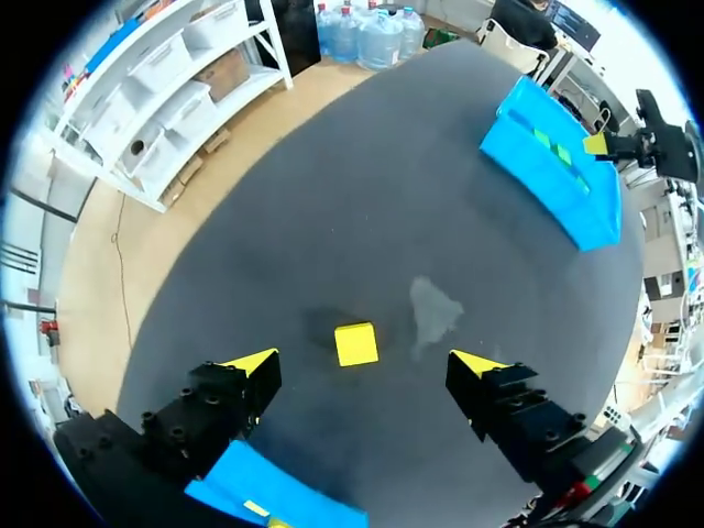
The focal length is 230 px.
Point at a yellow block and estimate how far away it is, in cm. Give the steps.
Position in the image: (355, 340)
Edges: (336, 347), (374, 341)
Apparent span = sqrt((374 - 336)^2 + (347 - 341)^2) = 38 px
Actual span: about 3.0 cm
Distance from the camera = focal length * actual span / apparent span = 230 * 3.0 / 38 = 18.2 cm
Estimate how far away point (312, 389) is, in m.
0.197
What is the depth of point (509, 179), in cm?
23.9
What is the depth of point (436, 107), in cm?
25.5
